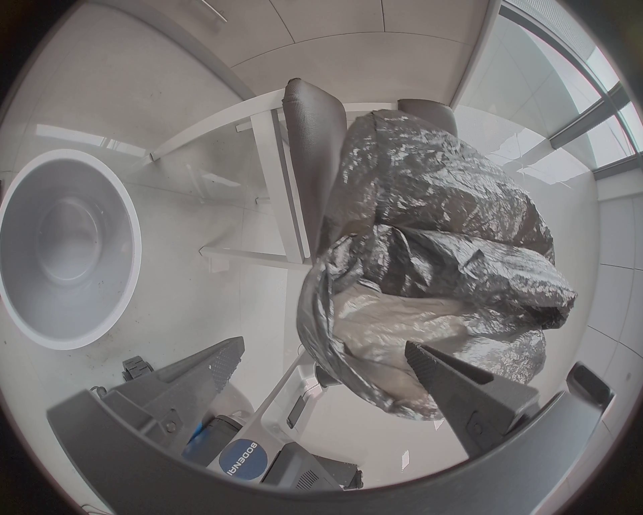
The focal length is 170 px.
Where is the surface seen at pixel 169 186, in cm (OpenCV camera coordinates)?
(-43.1, -20.4, 37.3)

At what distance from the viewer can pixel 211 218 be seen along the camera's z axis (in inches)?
21.56

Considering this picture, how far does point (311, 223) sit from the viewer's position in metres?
0.290

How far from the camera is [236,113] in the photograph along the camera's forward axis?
20.8 centimetres

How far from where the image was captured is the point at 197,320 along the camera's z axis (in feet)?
1.714

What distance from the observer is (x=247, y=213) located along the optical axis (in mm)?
729

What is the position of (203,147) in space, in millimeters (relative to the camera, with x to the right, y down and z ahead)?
(-390, -366, 443)

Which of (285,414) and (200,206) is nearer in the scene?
(285,414)

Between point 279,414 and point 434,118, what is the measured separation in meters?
0.853

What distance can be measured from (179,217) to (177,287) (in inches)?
8.54

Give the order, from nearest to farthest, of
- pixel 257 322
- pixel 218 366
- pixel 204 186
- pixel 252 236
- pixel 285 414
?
pixel 218 366
pixel 285 414
pixel 204 186
pixel 252 236
pixel 257 322

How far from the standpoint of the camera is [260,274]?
35.04 inches

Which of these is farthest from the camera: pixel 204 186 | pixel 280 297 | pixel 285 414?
pixel 280 297

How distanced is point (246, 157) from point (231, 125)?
0.489ft

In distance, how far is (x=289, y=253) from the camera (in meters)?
0.395

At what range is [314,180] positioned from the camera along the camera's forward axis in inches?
9.58

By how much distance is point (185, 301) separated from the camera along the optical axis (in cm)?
47.3

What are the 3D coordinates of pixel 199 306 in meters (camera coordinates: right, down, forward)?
(-0.438, 0.173, 0.532)

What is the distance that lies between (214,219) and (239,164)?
25.9cm

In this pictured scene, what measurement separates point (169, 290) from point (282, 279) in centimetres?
75.2

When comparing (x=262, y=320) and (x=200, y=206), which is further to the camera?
(x=262, y=320)

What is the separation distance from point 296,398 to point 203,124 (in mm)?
615

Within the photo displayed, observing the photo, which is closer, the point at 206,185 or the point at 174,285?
the point at 174,285
